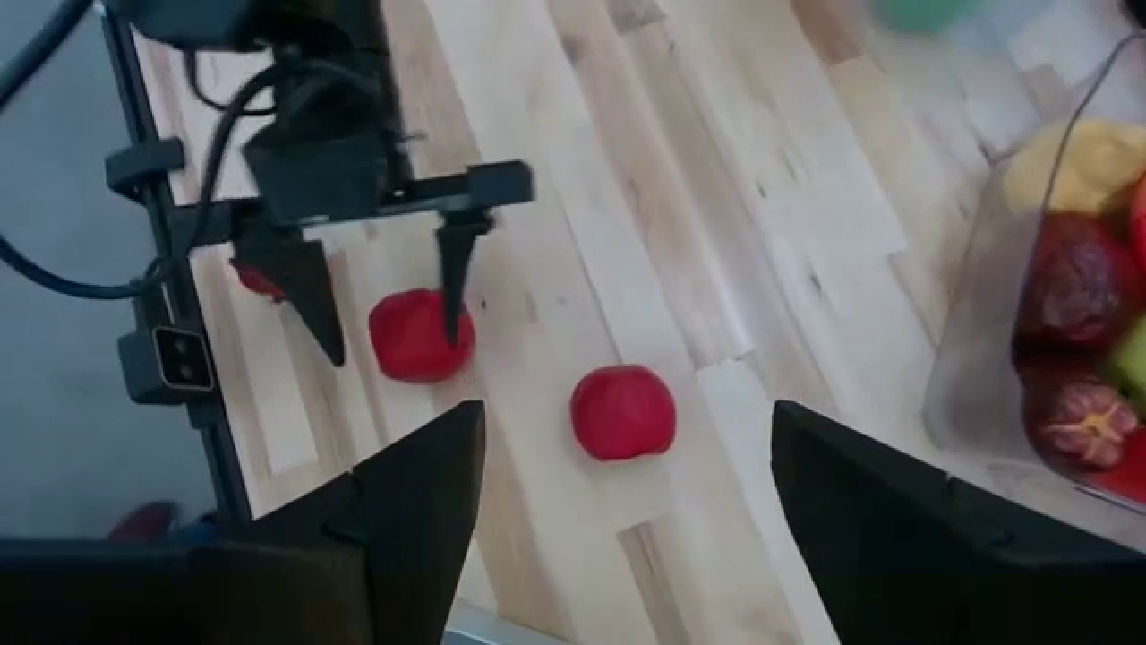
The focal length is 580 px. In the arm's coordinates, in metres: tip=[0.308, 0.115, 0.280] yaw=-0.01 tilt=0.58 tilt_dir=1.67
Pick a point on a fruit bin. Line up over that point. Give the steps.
Fruit bin: at (1035, 387)
Going straight down, the gripper lands at: (621, 442)
Offset right in the image ≈ 0.228 m
Offset up in the image ≈ 0.027 m
Image right, in the arm's axes = (cos(yaw), sin(yaw)) = (cos(-0.01), sin(-0.01)) = (1.000, -0.010)
Image up, in the arm's axes = (-sin(yaw), cos(yaw)) = (0.010, 1.000)
Move = offset right × image right + offset up × image up = 0.228 × (1.000, -0.010) + 0.027 × (0.010, 1.000) = (0.228, 0.025) m
New position = tip + move = (0.308, 0.115) + (0.228, 0.025) = (0.536, 0.140) m
Distance to move = √(0.228² + 0.025²) = 0.229 m
Lined up before the move (within 0.02 m)? 0.229 ≥ 0.02, so no
